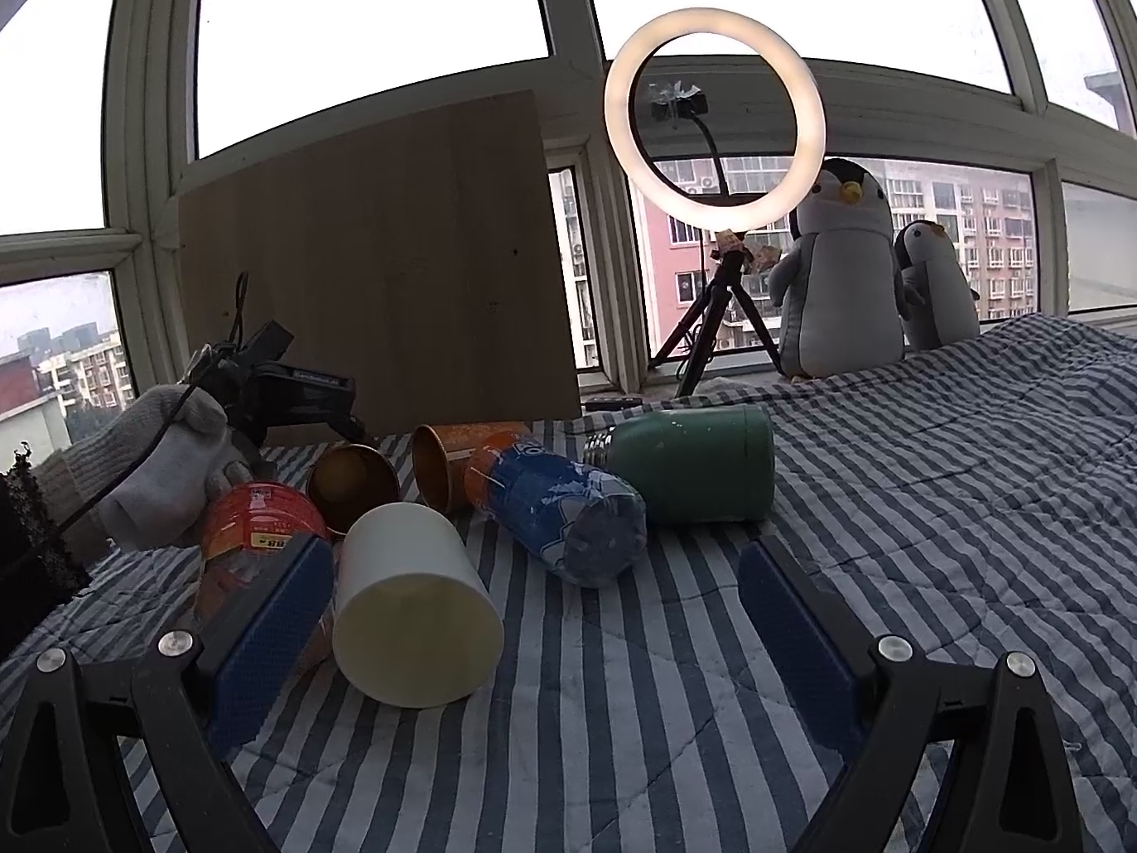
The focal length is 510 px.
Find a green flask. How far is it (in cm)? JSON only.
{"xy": [703, 466], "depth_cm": 29.9}
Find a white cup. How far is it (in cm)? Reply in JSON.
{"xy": [417, 630], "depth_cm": 19.3}
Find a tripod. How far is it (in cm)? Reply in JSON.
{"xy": [726, 286], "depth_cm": 56.4}
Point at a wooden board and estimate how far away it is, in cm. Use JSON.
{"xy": [404, 245], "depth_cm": 59.5}
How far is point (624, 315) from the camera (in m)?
0.66
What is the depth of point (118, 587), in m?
0.30
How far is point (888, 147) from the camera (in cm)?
56.8
